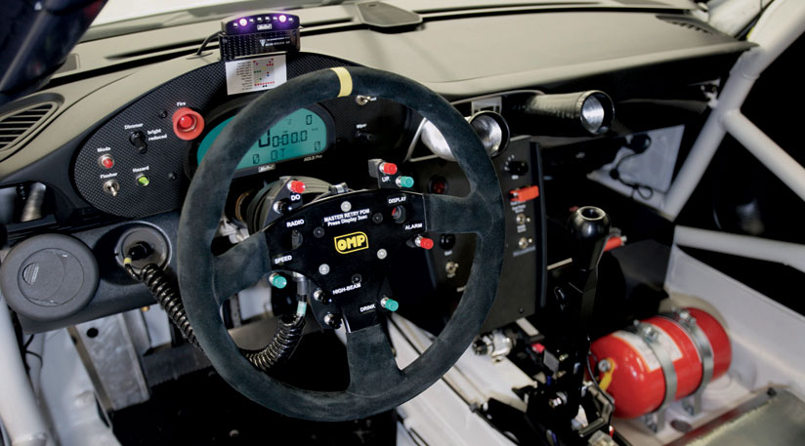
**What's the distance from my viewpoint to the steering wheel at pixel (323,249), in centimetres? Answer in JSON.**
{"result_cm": 93.7}

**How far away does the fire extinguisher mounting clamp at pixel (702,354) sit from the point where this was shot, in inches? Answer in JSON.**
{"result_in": 61.4}

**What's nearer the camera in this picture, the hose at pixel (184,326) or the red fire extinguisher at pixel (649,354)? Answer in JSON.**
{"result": "hose"}

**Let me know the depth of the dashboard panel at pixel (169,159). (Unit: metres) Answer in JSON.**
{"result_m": 1.095}

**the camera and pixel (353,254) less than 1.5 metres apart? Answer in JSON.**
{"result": true}

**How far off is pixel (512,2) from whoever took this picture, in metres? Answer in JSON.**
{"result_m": 1.618}

